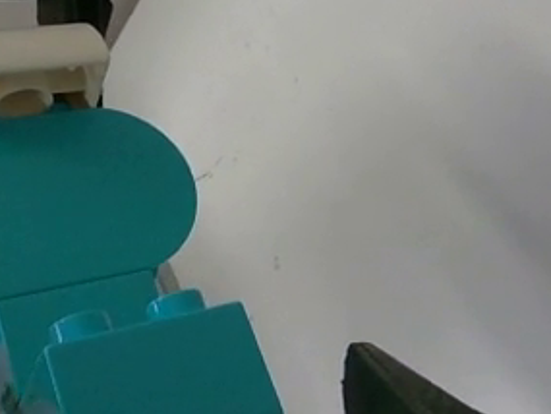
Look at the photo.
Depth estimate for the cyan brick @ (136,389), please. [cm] around 10.3 cm
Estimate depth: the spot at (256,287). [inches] around 20.1 in
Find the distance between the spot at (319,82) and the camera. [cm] around 52.4 cm
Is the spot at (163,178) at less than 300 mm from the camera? yes
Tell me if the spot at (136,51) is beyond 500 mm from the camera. yes
